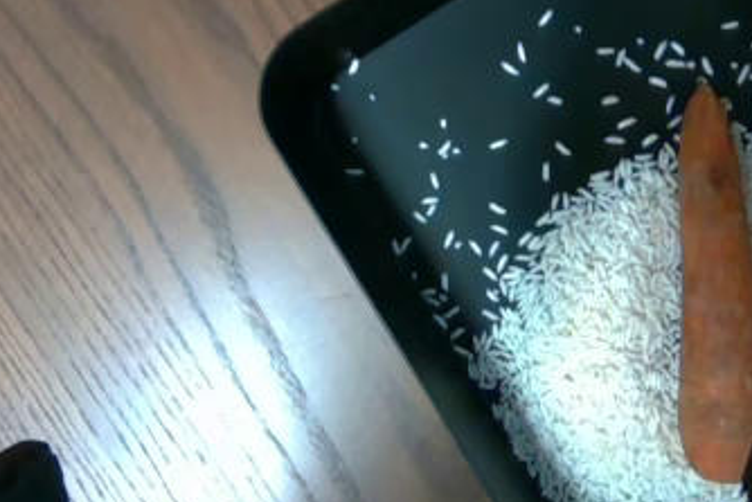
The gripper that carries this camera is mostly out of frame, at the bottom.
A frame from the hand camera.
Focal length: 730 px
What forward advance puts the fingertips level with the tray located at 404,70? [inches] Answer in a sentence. To be level with the tray located at 404,70, the gripper must still advance 7.4 inches.
